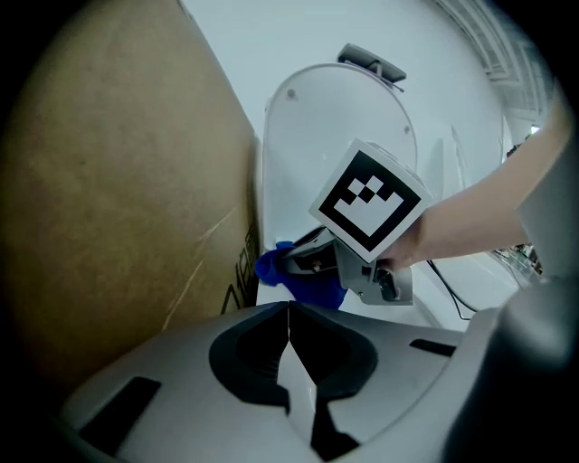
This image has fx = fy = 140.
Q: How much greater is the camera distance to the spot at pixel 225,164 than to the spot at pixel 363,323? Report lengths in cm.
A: 6.5 cm
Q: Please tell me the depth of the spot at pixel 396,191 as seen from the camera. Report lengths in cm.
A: 7.1 cm
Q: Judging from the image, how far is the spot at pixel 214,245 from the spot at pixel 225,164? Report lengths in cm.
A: 8.5 cm
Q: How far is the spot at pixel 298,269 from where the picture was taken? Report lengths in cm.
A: 16.7 cm
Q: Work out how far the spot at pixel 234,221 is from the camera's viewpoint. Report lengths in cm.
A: 17.1 cm
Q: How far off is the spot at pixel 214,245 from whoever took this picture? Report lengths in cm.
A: 10.9 cm
